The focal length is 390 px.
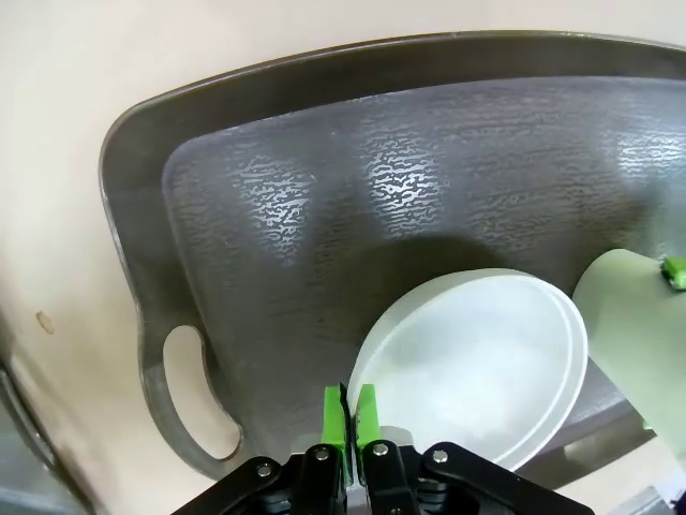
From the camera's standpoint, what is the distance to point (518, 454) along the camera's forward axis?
165mm

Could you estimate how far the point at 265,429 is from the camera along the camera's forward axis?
0.20 m

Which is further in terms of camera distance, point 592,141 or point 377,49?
point 592,141

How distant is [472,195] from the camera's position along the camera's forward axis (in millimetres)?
171

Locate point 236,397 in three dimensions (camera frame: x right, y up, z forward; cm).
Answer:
(-5.3, -6.8, 18.9)

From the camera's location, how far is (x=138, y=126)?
0.13m

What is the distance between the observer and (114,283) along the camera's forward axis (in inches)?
6.54

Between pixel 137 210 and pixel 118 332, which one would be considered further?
pixel 118 332

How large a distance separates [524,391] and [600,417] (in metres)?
0.15

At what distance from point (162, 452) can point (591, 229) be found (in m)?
0.28

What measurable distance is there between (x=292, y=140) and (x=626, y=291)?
0.18 metres

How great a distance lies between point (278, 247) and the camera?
16.8 cm

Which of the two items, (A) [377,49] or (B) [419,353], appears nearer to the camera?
(A) [377,49]

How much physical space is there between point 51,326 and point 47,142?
0.315 feet

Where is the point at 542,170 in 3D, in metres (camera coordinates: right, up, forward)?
(0.102, 0.048, 0.172)

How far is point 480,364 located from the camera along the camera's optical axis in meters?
0.17

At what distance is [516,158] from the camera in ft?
0.55

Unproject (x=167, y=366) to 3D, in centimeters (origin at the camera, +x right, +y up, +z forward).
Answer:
(-8.6, -5.1, 17.9)

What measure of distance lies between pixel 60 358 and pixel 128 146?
5.09 inches

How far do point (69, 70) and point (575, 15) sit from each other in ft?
0.84

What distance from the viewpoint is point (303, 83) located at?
14.1 cm
